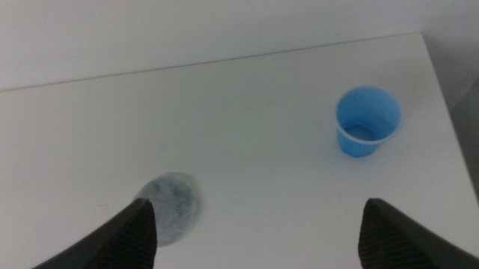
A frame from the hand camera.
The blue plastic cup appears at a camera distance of 41 centimeters.
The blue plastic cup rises 8 centimeters from the work surface.
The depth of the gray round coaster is 44 centimeters.
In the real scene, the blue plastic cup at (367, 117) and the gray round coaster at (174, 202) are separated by 26 centimeters, point to point.
